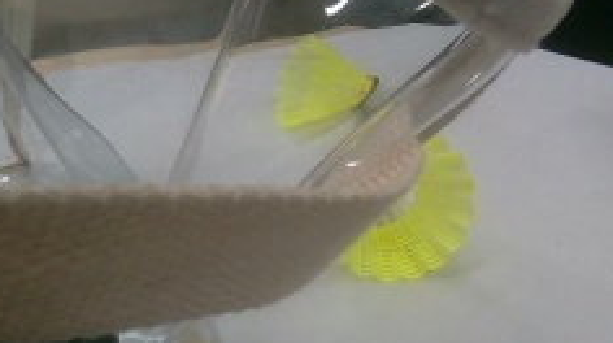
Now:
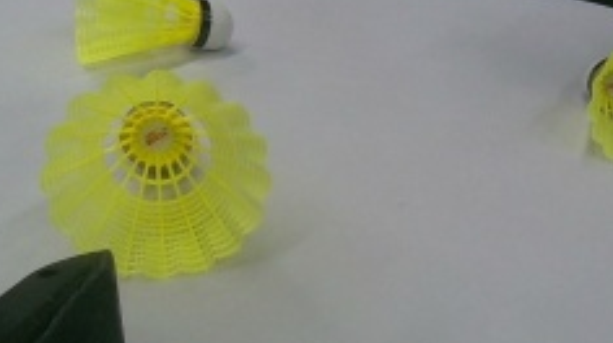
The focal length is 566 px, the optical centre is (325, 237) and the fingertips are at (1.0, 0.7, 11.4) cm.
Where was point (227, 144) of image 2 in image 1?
[433, 185]
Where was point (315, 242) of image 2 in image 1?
[496, 265]
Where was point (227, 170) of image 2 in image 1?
[431, 204]
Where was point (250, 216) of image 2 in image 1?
[453, 239]
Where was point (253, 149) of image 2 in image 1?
[459, 188]
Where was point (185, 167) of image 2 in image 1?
[391, 203]
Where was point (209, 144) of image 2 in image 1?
[414, 185]
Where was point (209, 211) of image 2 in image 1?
[415, 236]
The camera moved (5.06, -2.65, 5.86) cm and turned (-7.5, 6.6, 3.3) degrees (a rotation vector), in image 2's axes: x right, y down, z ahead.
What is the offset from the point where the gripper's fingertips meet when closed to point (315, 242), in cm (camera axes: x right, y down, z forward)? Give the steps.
In image 1: (496, 265)
Lens distortion: small
With the camera's turn undone = (496, 265) rotated by (7.5, -6.6, -3.3) degrees = (426, 183)
Shift in x = 426 − 315 = 111 px
Pixels from centre = 426 − 325 = 101 px
Depth = (focal length × move right − pixels from centre × move ahead) ÷ shift = (566 × 5.06 − 101 × 5.86) ÷ 111 = (2863.96 − 591.86) ÷ 111 = 2272.1 ÷ 111 = 20.5 cm
Right of the camera = (x − centre x) × depth ÷ focal length = (315 − 325) × 20.5 ÷ 566 = -0.4 cm
Down from the camera = (y − centre y) × depth ÷ focal length = (242 − 237) × 20.5 ÷ 566 = 0.2 cm
From the fingertips = (right, down, depth) − fingertips = (-0.4, 0.2, 20.5) − (1.0, 0.7, 11.4) = (-1.4, -0.5, 9.1) cm
If I closed now, would that point be between the fingertips? no
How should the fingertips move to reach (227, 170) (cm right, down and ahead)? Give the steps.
In image 1: (431, 204)
Lens distortion: small
With the camera's turn undone = (431, 204) rotated by (7.5, -6.6, -3.3) degrees = (362, 125)
Shift in x = 362 − 227 = 135 px
Pixels from centre = 362 − 325 = 37 px
Depth = (focal length × move right − pixels from centre × move ahead) ÷ shift = (566 × 5.06 − 37 × 5.86) ÷ 135 = (2863.96 − 216.82) ÷ 135 = 2647.14 ÷ 135 = 19.6 cm
Right of the camera = (x − centre x) × depth ÷ focal length = (227 − 325) × 19.6 ÷ 566 = -3.4 cm
Down from the camera = (y − centre y) × depth ÷ focal length = (170 − 237) × 19.6 ÷ 566 = -2.3 cm
From the fingertips = (right, down, depth) − fingertips = (-3.4, -2.3, 19.6) − (1.0, 0.7, 11.4) = (-4.4, -3.0, 8.2) cm
If I closed now, would that point be between the fingertips? no
